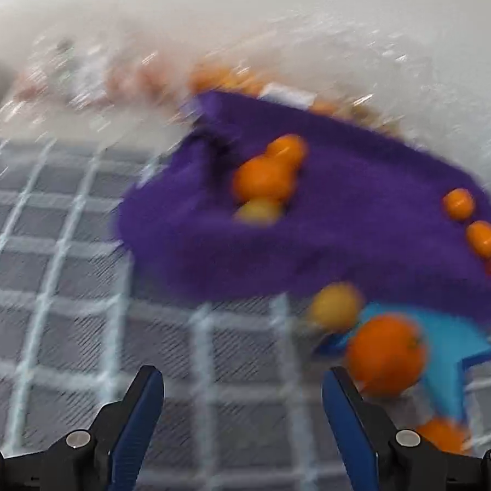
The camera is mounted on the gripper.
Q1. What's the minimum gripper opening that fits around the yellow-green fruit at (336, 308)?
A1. 25 mm.

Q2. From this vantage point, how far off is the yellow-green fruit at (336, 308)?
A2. 167 mm.

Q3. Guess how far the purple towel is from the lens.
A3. 251 mm.

